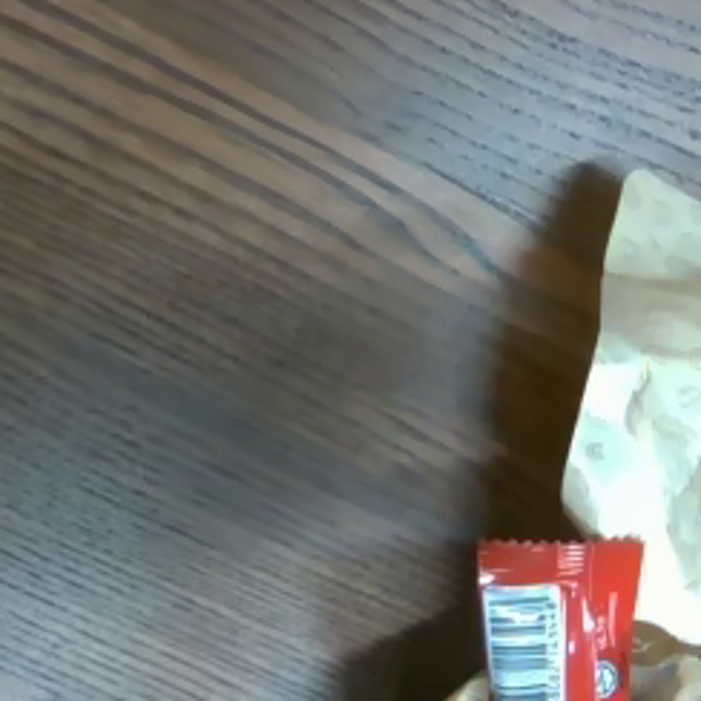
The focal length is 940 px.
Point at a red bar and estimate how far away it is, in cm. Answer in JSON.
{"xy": [558, 693], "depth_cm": 19.1}
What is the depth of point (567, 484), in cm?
19.4
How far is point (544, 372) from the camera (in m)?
0.225
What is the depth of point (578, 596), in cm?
19.0
